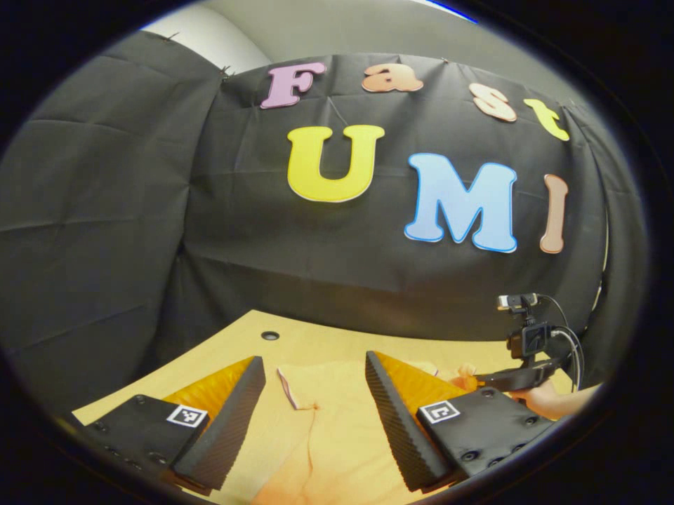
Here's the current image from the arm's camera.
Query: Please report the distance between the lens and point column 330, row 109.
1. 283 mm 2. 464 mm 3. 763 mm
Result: 3
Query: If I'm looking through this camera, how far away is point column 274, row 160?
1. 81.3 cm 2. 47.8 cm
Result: 1
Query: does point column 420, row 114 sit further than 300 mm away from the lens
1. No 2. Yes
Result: 2
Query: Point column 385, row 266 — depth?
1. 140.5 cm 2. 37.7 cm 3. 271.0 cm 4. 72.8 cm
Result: 4
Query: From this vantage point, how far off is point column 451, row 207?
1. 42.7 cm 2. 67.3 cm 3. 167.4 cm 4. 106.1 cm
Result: 2
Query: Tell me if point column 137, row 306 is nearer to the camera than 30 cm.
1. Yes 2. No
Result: 2
